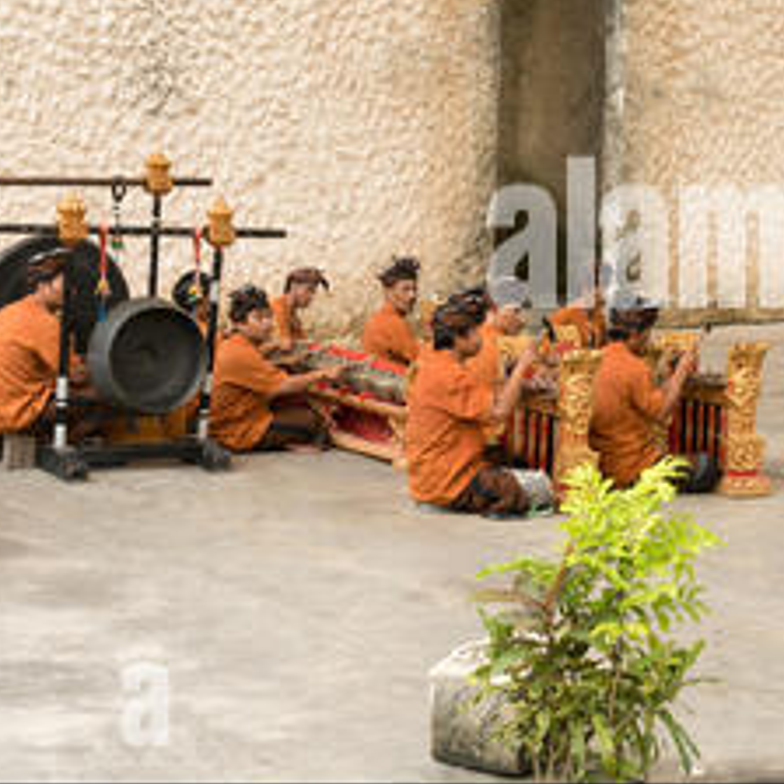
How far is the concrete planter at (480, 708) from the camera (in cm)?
499.6
